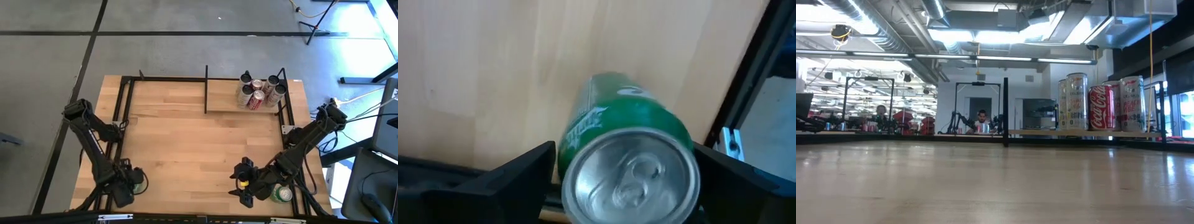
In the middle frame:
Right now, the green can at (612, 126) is 1.7 in from the gripper tips.
